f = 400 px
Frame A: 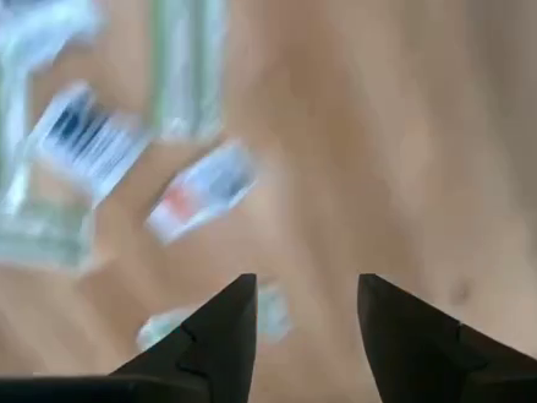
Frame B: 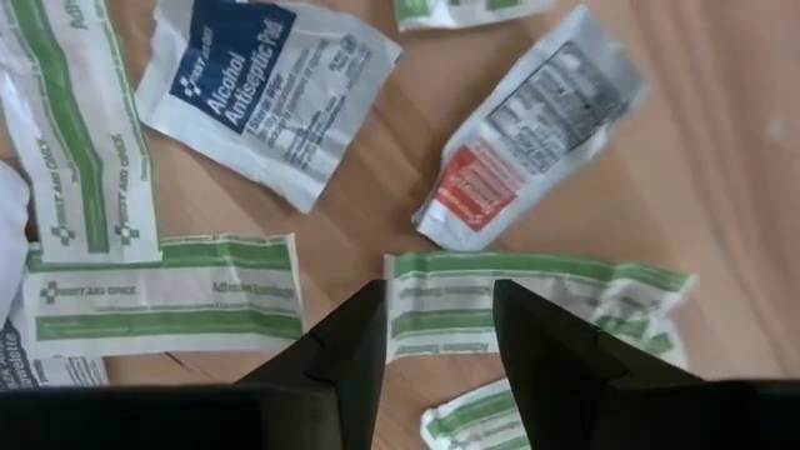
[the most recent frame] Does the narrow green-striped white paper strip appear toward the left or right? Right.
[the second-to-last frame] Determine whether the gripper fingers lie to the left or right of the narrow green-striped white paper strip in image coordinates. Right.
